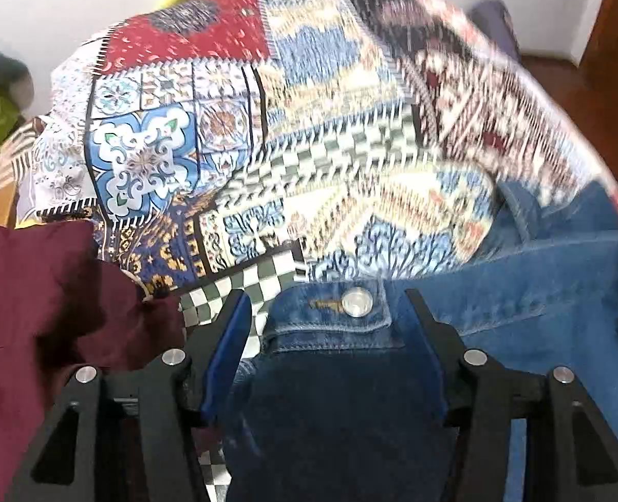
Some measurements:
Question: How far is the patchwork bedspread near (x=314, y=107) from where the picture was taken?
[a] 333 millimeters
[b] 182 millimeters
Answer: [a]

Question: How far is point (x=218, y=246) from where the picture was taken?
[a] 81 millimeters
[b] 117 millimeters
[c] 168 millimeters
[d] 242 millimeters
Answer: [d]

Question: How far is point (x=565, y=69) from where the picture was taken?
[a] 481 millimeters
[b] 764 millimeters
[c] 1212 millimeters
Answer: [c]

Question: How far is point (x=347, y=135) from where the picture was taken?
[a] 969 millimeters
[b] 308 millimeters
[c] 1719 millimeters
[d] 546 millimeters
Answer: [b]

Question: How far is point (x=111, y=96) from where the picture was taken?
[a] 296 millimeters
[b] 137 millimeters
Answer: [a]

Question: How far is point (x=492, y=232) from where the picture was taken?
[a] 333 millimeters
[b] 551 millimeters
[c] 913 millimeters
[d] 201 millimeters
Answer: [d]

